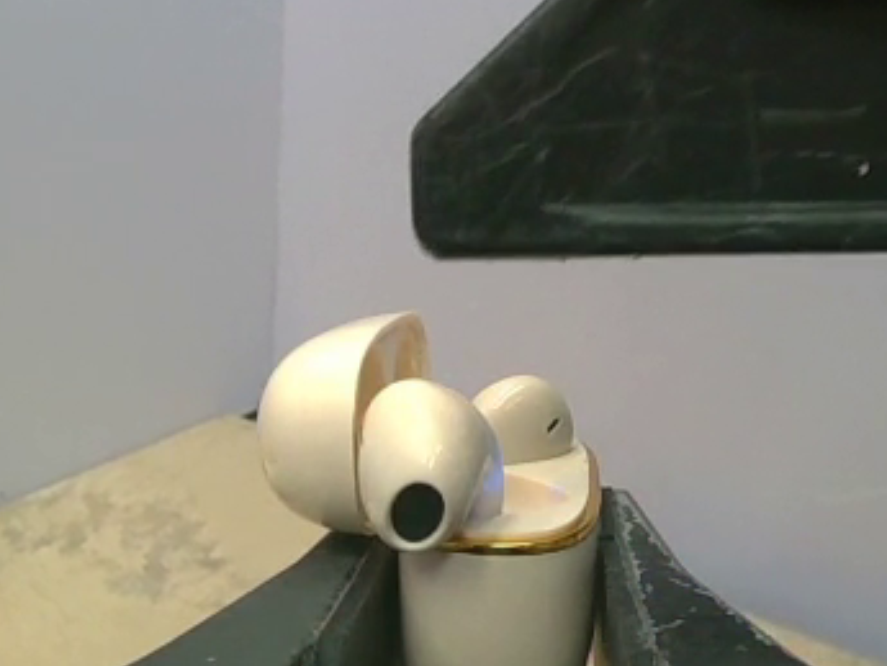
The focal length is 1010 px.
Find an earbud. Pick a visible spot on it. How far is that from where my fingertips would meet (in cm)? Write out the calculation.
Where the fingertips would meet: pixel (506, 521), depth ~ 14.8 cm
Earbud: pixel (428, 456), depth ~ 10.0 cm
Ahead = object depth - fingertip depth = 10.0 - 14.8 = -4.8 cm
Right of the fingertips ~ -0.5 cm
Down from the fingertips ~ -1.4 cm
Distance = sqrt(ahead**2 + right**2 + down**2) = sqrt((-4.8)**2 + (-0.5)**2 + (-1.4)**2) = 5.0 cm
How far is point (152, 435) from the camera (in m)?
0.83
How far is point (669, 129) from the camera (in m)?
0.09
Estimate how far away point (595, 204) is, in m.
0.09
